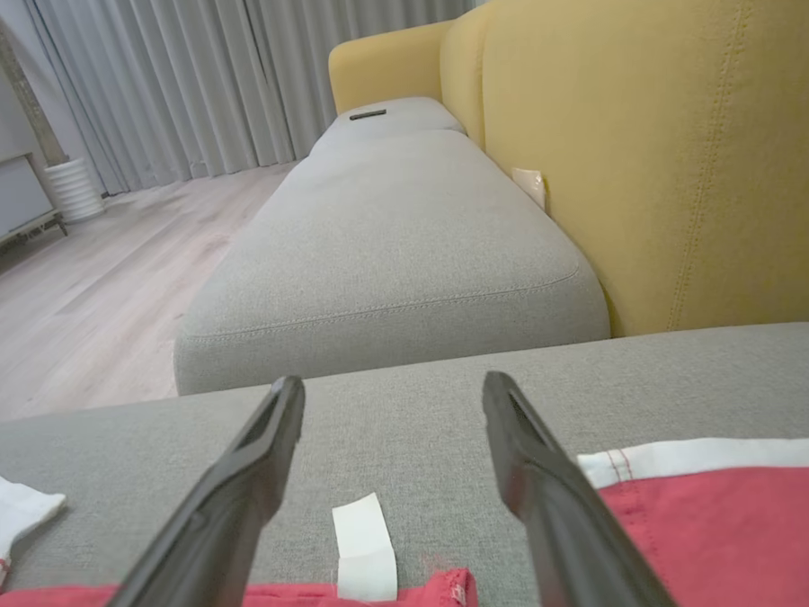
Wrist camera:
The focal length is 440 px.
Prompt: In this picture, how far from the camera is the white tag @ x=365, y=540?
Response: Roughly 0.215 meters.

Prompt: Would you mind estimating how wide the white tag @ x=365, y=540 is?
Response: Roughly 0.026 meters.

